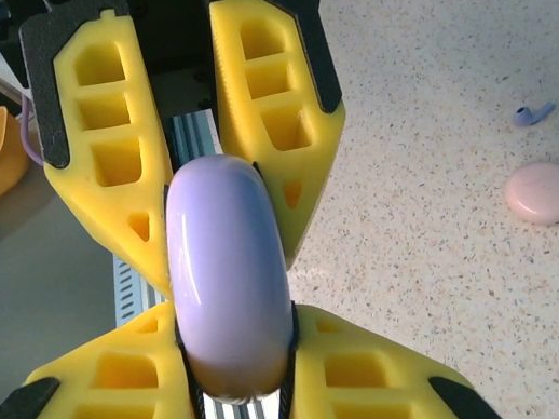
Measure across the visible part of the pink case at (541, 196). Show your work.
Real size ≈ 4.6 cm
Edges: (541, 162), (541, 224)
Size in pixels = 224 - 162 = 62 px
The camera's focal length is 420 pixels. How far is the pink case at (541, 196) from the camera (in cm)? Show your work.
Depth = focal length × real size / size in pixels = 420 × 4.6 / 62 = 31.2 cm
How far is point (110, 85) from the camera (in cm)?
9.5
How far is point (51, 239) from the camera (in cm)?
62.1
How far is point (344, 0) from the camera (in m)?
0.539
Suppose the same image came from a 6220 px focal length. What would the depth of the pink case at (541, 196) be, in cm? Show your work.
Depth = focal length × real size / size in pixels = 6220 × 4.6 / 62 = 461.5 cm
